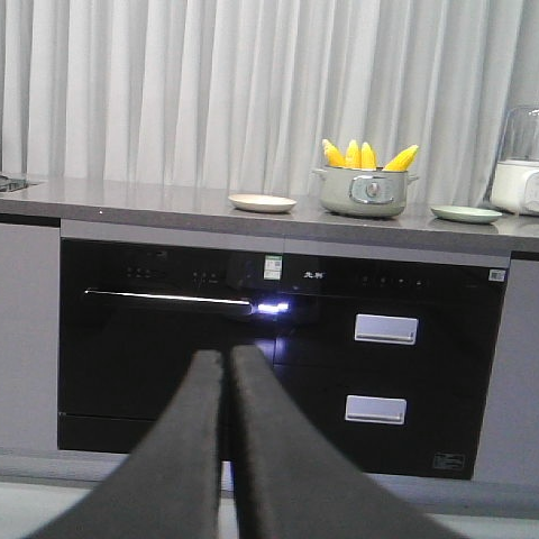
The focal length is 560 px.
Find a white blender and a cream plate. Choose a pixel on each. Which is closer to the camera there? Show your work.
White blender: pixel (530, 184), depth ~ 178.2 cm
Cream plate: pixel (253, 202), depth ~ 157.4 cm
Depths: 157.4 < 178.2
Closer: cream plate
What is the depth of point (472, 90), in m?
1.909
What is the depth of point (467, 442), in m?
1.543
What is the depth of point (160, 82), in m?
1.944
